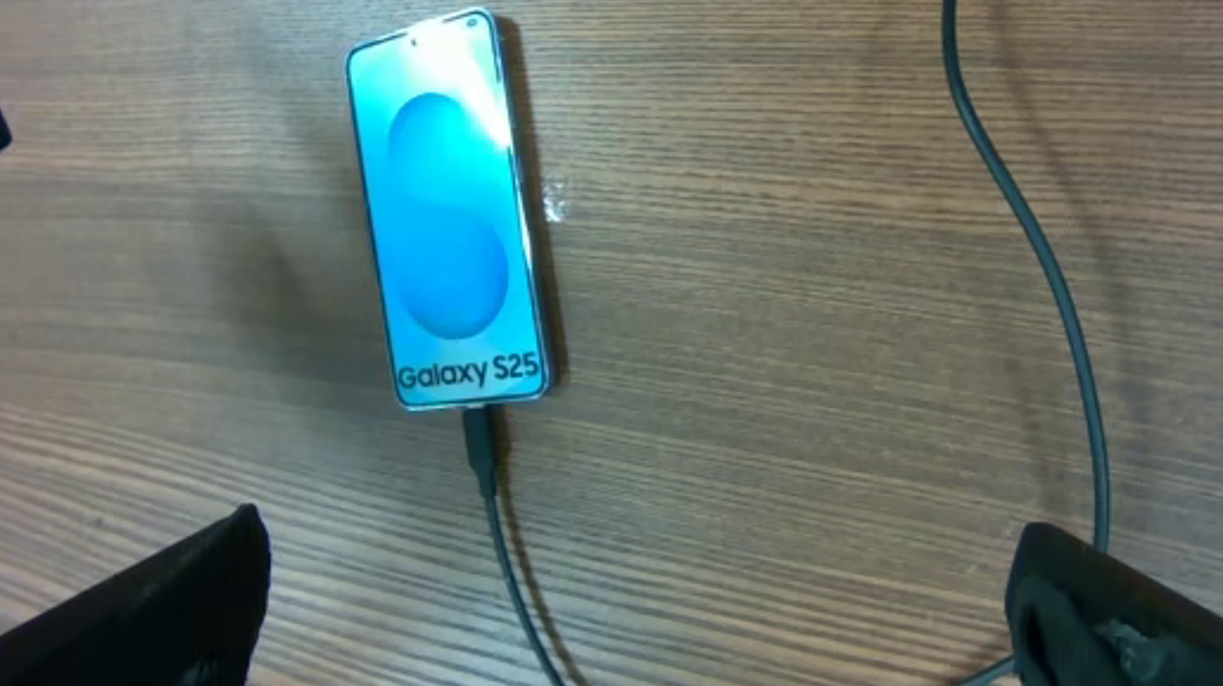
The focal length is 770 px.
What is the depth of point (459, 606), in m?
0.31
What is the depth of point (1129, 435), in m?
0.23
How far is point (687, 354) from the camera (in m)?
0.27
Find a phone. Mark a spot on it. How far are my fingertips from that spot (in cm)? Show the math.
Where the fingertips would meet: at (637, 558), depth ≈ 9.5 cm
Phone: at (433, 110), depth ≈ 29.1 cm
Forward = object depth - fingertip depth = 29.1 - 9.5 = 19.6 cm
Right of the fingertips ≈ -7.8 cm
Down from the fingertips ≈ -9.7 cm
Straight-line distance = √(forward² + right² + down²) = √(19.6² + (-7.8)² + (-9.7)²) = 23.2 cm
